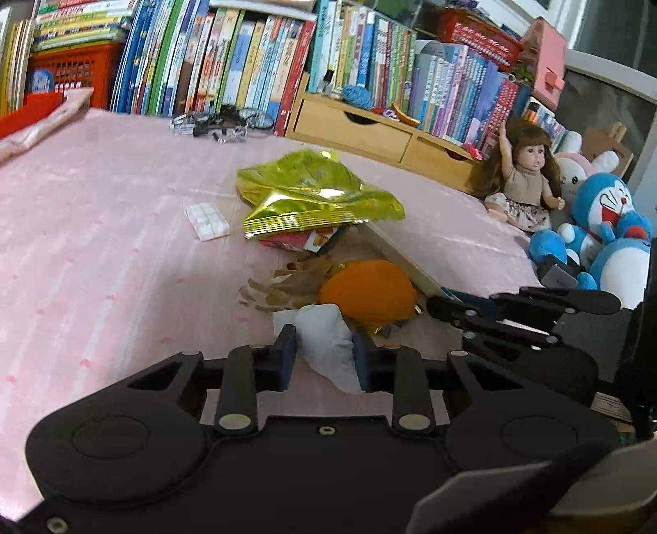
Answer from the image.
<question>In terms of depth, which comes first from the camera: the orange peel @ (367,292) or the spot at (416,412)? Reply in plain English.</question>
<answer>I'd say the spot at (416,412).</answer>
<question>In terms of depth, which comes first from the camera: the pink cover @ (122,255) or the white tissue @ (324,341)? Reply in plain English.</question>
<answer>I'd say the white tissue.</answer>
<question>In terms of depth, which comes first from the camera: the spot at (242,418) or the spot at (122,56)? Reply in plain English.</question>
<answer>I'd say the spot at (242,418).</answer>
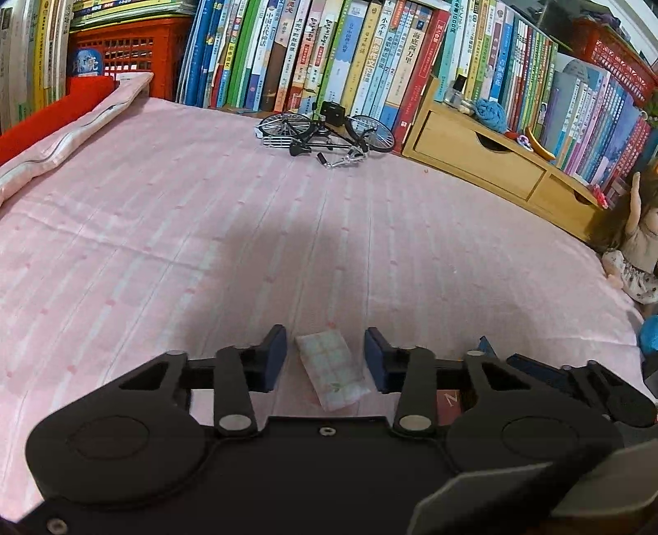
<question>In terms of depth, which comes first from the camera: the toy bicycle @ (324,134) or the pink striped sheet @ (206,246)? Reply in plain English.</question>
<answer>I'd say the pink striped sheet.</answer>
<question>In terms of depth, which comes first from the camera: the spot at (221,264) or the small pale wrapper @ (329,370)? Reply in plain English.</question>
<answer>I'd say the small pale wrapper @ (329,370).</answer>
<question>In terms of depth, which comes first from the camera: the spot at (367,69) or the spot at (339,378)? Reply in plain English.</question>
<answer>I'd say the spot at (339,378).</answer>
